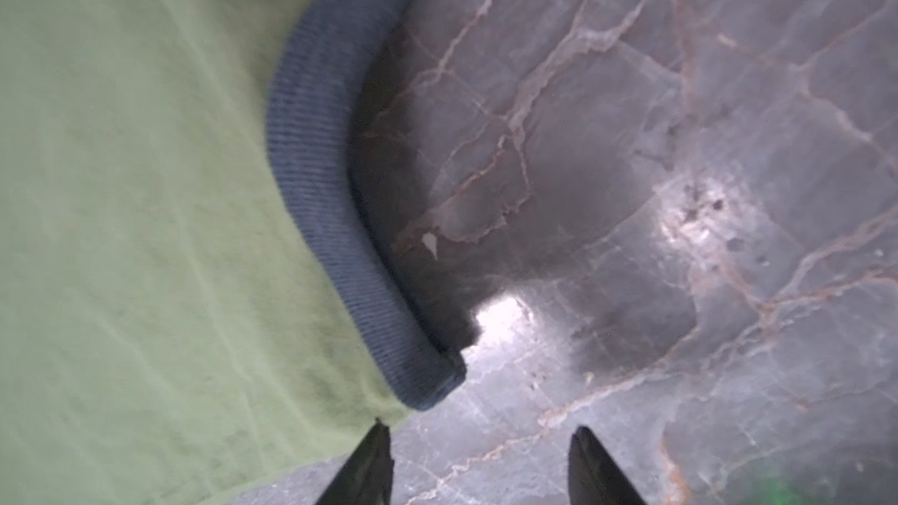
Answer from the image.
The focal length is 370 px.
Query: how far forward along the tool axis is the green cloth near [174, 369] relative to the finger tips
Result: 47 mm.
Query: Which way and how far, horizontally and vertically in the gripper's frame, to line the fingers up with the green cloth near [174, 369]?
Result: Left 119 mm; down 24 mm.
